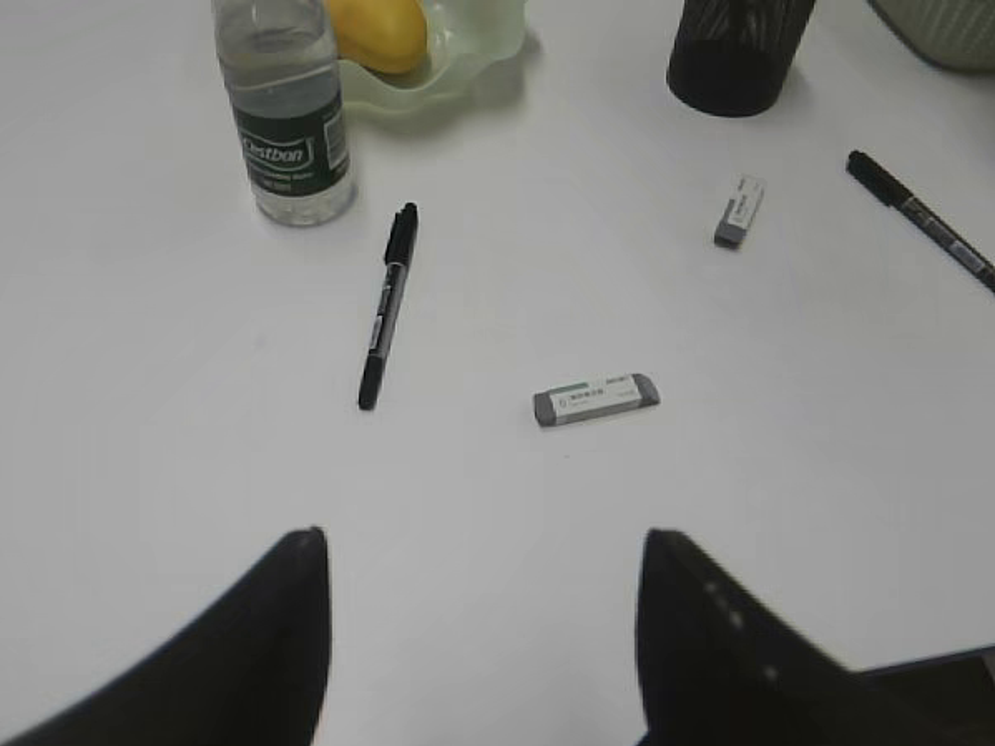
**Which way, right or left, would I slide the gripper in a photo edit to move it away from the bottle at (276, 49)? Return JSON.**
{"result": "right"}

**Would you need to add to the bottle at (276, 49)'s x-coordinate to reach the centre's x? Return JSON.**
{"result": "yes"}

